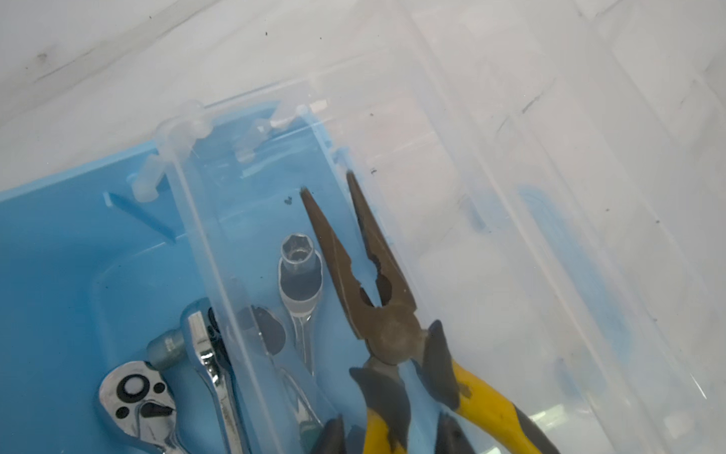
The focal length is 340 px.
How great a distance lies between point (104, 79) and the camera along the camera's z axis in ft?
0.84

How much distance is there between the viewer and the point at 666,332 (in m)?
0.20

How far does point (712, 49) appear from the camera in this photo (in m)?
0.28

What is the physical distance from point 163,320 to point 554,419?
23.4cm

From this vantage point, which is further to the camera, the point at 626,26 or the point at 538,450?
the point at 626,26

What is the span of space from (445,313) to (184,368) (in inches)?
5.97

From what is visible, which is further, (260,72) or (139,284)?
(260,72)

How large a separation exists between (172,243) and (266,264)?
0.06m

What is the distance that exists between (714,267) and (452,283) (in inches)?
7.58

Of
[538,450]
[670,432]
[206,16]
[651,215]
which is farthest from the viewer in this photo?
[206,16]

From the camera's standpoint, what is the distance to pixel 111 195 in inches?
6.55

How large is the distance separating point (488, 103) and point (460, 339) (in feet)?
0.55

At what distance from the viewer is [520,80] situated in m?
0.27

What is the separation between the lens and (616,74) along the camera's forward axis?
0.27m

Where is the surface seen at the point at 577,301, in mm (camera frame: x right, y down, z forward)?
(142, 46, 208)

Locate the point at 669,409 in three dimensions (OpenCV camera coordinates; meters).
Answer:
(0.190, 0.106, 0.187)

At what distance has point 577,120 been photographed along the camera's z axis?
0.26 m

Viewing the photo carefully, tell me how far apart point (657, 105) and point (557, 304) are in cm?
18.9

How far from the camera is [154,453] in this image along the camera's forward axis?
0.550ft

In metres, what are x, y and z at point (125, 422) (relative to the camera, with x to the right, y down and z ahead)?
(-0.111, 0.086, 0.164)

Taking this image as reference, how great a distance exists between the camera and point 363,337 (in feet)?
0.30

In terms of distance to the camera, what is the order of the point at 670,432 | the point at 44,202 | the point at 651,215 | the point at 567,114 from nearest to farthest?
1. the point at 44,202
2. the point at 670,432
3. the point at 651,215
4. the point at 567,114

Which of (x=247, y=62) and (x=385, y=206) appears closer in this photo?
(x=385, y=206)
